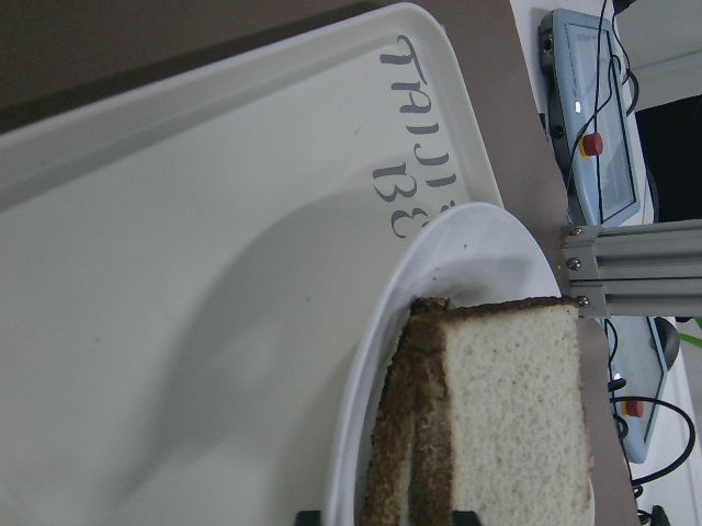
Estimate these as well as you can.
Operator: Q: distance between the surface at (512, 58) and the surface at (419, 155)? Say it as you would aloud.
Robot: fourteen centimetres
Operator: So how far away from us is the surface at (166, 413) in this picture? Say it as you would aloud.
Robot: fifteen centimetres
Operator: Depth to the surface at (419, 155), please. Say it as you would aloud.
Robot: twenty-six centimetres
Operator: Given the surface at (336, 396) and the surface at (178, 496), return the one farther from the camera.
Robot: the surface at (336, 396)
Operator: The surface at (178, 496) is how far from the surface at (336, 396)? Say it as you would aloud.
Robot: seven centimetres
